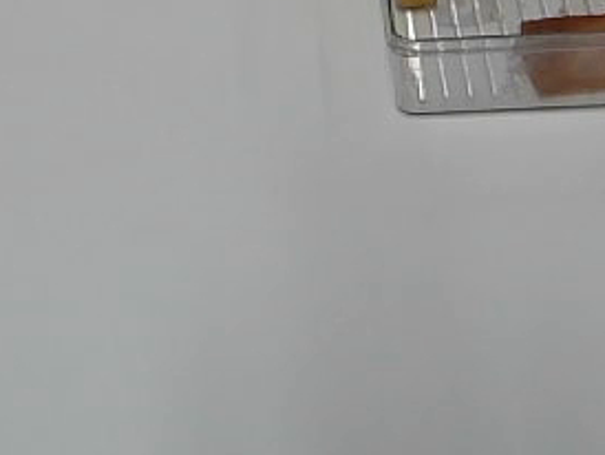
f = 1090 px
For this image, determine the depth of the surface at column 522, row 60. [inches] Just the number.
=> 18.1
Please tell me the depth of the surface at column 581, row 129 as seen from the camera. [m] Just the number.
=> 0.472
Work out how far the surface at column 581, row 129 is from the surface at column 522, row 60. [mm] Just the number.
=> 42
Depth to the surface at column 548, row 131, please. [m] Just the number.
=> 0.472
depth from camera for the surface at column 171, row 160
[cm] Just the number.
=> 46.7
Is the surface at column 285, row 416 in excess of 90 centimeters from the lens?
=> no
